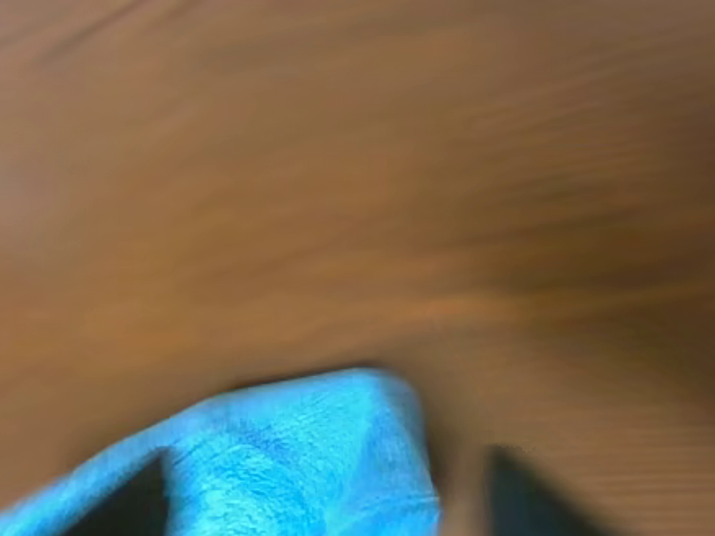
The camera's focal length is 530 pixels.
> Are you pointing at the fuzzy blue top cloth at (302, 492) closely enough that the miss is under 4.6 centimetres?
no
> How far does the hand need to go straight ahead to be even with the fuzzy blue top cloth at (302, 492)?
0.113 metres
